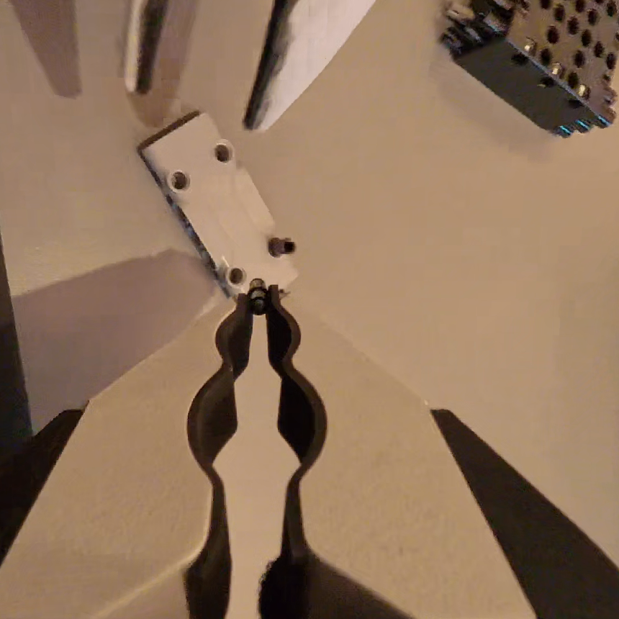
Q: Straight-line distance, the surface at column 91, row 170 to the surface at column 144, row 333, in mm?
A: 48 millimetres
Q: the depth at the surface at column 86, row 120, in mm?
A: 159 millimetres
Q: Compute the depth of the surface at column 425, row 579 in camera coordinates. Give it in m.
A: 0.068 metres
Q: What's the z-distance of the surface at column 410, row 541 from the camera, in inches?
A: 2.8 inches
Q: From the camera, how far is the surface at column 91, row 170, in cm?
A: 16.0 centimetres
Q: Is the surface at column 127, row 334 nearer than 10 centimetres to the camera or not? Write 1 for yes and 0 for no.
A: 0
